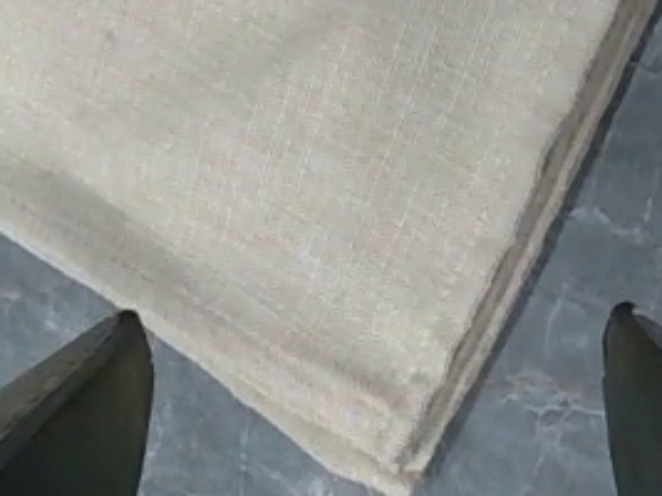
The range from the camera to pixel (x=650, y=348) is 12.6 cm.
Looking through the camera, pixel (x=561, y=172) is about 21.0 cm away.
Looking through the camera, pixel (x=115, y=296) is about 27.4 cm away.
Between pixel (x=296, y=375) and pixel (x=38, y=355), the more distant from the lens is pixel (x=38, y=355).
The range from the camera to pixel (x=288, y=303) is 24.7 cm.
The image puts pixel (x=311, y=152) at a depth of 23.5 cm.
